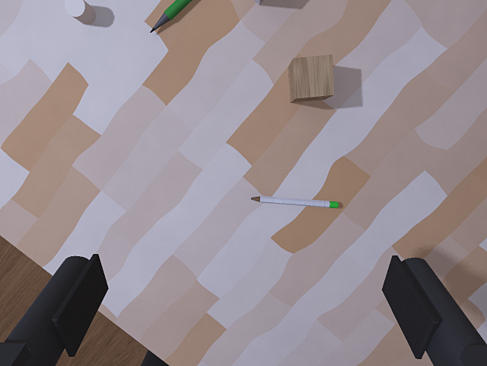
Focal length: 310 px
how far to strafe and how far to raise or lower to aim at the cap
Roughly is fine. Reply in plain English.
The horizontal and vertical correction to target the cap is 155 millimeters to the left and 90 millimeters up.
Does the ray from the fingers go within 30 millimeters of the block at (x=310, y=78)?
No.
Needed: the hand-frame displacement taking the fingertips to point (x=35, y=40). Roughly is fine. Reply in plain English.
Relative to the jaws and in their own frame, point (x=35, y=40) is 215 millimeters to the left, 64 millimeters up and 255 millimeters forward.
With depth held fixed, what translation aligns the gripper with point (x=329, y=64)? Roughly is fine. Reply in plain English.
To point right at point (x=329, y=64), I need to shift 76 millimeters to the right and 47 millimeters up.
